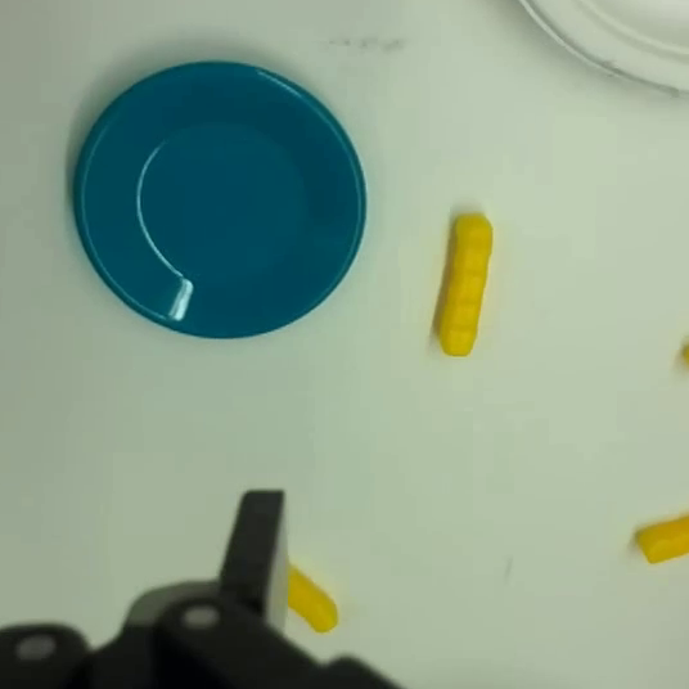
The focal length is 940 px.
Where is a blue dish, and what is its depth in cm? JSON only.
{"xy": [221, 190], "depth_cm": 32.5}
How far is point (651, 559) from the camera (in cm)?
41.6
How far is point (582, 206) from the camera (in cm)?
34.3
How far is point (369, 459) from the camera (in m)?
0.391
